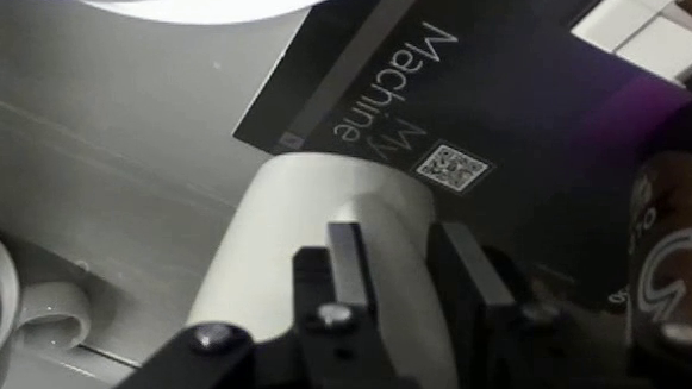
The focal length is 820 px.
### Which is nearer to the camera, would you say: the point at <555, 345> or the point at <492, 20>? Tell me briefly.
The point at <555, 345> is in front.

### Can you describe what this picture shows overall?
A black gripper reaches in from the bottom of the view toward a pale, rounded object on a grey surface. Behind it lies a dark printed sheet, and a dark reddish-brown item with white markings is at the right edge. Parts of other white objects show at the top and left edges.

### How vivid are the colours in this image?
The colours are mostly muted and greyish, apart from a patch of purple and some dark reddish-brown on the right.

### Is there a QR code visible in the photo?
Yes, there is a QR code printed on the dark sheet.

### which one closer to camera, the point at <634, 226> or the point @ <689, 248>? Tell me briefly.
The point @ <689, 248> is closer.

